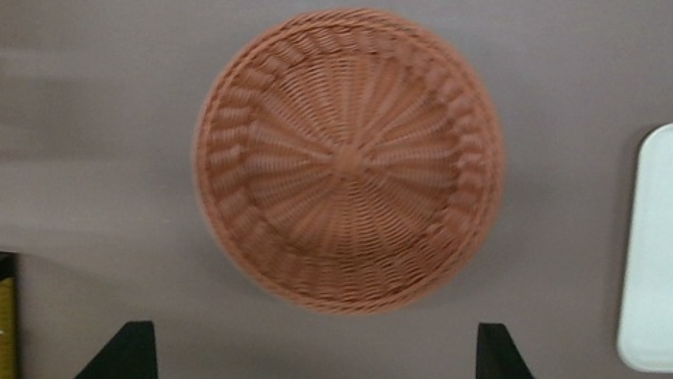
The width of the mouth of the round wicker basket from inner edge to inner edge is 27.3cm.
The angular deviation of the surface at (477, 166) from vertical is 34°.
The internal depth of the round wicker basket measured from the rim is 4.9cm.
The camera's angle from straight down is 13°.
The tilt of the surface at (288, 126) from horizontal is 1°.
